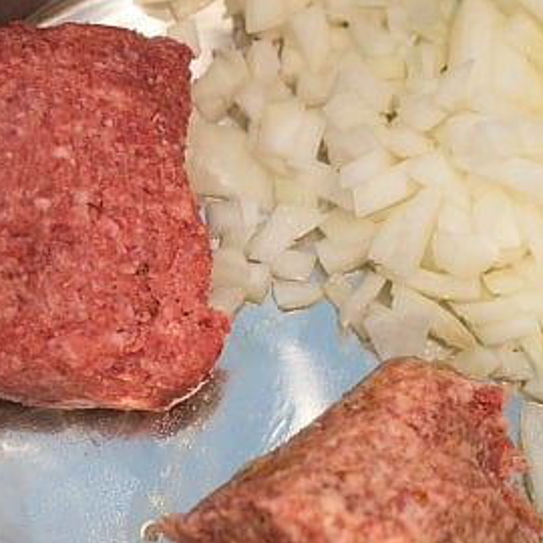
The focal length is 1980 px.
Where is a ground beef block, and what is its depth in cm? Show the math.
Location: (53, 222)
Endpoints: (29, 29), (77, 403)
Span in pixels = √((77 - 29)² + (403 - 29)²) = 377 px
Real span ≈ 7.7 cm
Depth = focal length × real span / span in pixels = 1980 × 7.7 / 377 = 40.4 cm
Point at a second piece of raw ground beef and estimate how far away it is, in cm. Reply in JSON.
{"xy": [367, 511], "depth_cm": 37.5}
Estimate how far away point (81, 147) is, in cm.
41.0
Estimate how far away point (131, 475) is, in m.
0.425
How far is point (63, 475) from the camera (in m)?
0.425
